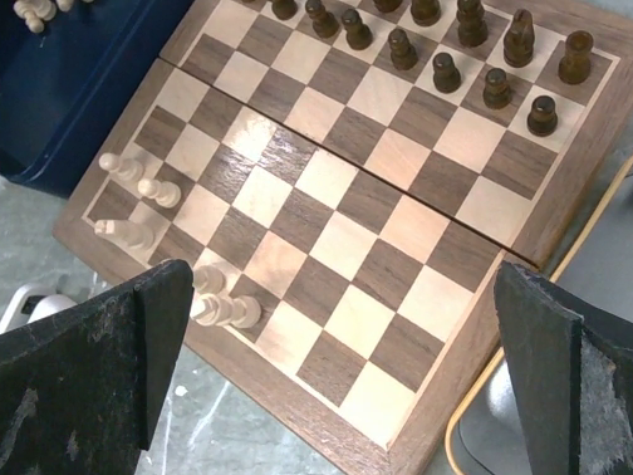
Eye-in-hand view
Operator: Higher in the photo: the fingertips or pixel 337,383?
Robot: the fingertips
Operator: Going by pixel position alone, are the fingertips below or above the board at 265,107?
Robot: below
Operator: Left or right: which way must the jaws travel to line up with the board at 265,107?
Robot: left
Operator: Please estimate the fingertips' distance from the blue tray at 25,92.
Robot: about 412 millimetres
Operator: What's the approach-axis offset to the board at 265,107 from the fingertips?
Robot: about 189 millimetres
